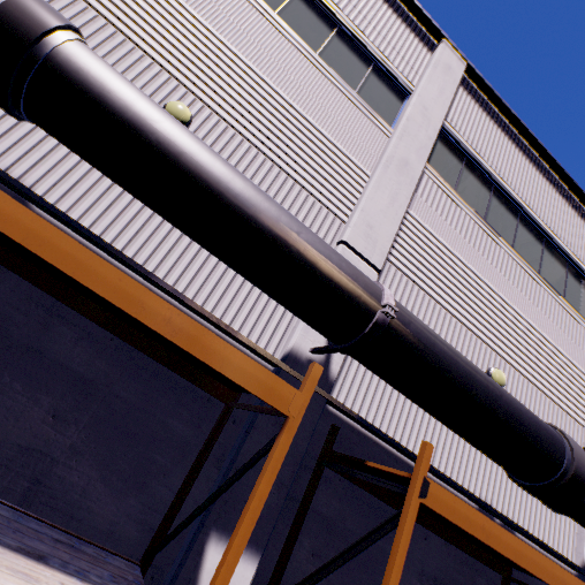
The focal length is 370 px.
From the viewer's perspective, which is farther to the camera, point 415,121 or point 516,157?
point 516,157

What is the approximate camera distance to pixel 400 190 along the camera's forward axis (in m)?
7.64

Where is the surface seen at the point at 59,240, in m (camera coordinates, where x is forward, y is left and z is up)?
(2.88, 1.88, 0.43)

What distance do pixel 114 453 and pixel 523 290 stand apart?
9.55 m

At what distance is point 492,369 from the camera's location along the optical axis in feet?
26.5

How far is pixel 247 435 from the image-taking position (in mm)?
5098

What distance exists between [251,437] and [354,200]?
4.68 metres

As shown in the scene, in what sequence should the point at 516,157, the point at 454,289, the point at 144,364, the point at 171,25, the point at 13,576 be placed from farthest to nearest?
the point at 516,157, the point at 454,289, the point at 171,25, the point at 144,364, the point at 13,576

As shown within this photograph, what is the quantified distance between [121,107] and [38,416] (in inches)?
140

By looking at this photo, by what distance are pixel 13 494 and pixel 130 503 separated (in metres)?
1.23

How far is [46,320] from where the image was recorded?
4349 millimetres

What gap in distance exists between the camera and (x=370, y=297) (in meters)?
4.82

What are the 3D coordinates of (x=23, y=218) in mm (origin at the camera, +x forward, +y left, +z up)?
(2785, 2116, 587)

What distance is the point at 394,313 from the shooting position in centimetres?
498

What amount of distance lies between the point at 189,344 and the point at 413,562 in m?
5.70

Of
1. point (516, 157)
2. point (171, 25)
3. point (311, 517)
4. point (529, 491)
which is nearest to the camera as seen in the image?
point (311, 517)

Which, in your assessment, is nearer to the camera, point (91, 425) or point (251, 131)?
point (91, 425)

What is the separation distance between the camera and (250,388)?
3440mm

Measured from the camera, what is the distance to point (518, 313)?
9.14m

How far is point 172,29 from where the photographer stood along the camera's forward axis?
19.6 feet

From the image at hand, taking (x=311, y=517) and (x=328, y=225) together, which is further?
(x=328, y=225)

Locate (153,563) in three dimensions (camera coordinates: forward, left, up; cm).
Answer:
(446, 165, -320)

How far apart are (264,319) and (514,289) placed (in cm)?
683
